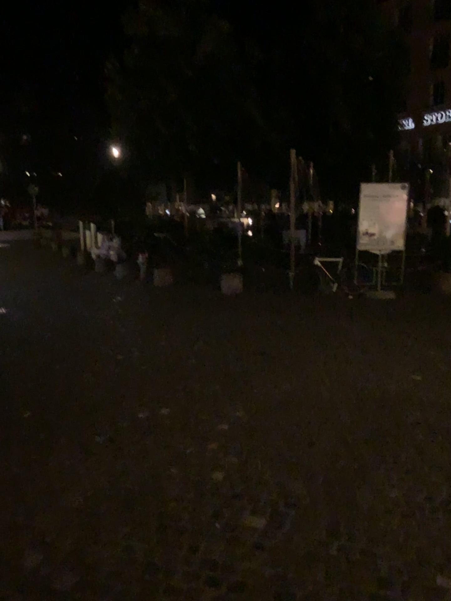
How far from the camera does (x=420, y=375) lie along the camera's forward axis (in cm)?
484

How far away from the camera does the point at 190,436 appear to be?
12.7 ft

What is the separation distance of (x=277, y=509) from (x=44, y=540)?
1.27 meters

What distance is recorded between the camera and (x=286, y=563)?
95.0 inches

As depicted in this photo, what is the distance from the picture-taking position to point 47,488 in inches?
126

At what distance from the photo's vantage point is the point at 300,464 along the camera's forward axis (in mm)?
3373

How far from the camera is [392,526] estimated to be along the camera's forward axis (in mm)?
2701

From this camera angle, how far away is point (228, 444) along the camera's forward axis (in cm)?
374

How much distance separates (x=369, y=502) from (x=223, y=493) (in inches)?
33.7

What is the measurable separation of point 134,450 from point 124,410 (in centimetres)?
77

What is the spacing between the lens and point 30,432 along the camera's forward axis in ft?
13.3

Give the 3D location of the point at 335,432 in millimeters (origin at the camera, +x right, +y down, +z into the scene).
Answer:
(852, 1057, 3852)

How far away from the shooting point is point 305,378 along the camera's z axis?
196 inches

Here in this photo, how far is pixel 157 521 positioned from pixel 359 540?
108 cm

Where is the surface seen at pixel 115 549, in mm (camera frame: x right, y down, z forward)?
(-552, 1291, 2541)

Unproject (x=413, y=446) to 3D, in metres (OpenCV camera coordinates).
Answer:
(1.34, 1.08, 3.58)
